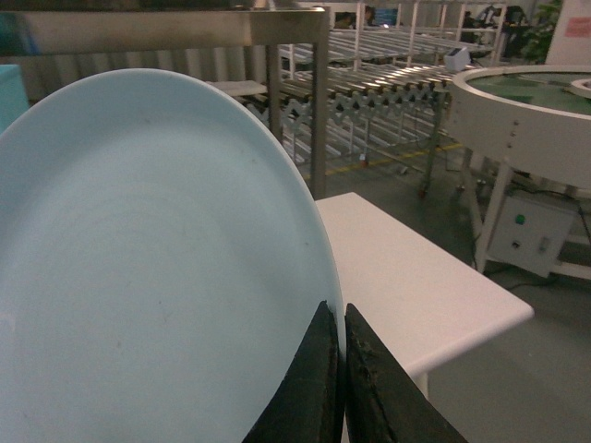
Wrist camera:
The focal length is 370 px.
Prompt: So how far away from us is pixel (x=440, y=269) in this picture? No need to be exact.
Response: It's about 64 centimetres away.

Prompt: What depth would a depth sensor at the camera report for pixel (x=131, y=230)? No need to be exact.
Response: The camera is 14 centimetres from pixel (x=131, y=230).

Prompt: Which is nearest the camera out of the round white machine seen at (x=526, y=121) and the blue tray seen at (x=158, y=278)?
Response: Pretty sure it's the blue tray.

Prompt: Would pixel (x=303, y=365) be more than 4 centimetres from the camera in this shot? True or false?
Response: True

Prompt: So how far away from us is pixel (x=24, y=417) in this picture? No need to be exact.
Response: Close to 14 centimetres.

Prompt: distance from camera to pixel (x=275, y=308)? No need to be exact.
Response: About 11 centimetres.

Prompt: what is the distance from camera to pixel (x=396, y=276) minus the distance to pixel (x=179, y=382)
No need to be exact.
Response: Roughly 51 centimetres farther from the camera.

